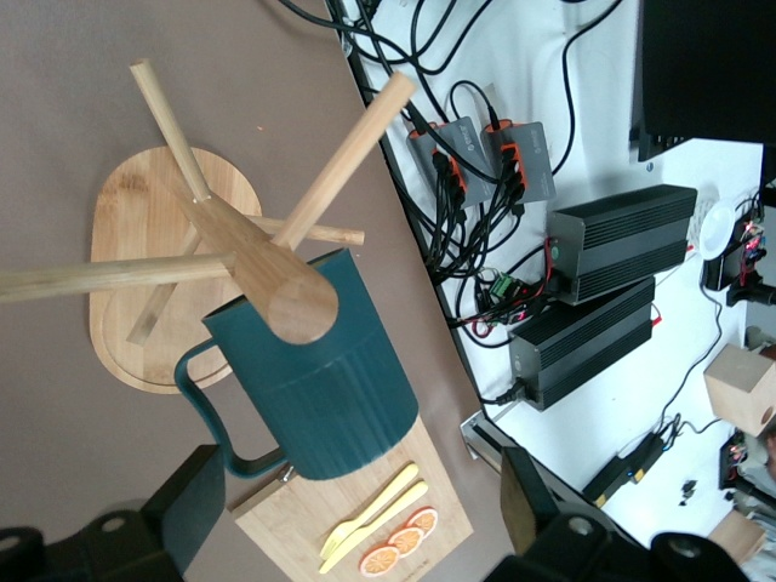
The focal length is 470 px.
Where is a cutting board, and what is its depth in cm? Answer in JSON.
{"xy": [289, 518], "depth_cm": 53.8}
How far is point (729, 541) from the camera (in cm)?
146.2
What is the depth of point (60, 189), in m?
0.344
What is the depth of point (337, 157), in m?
0.169
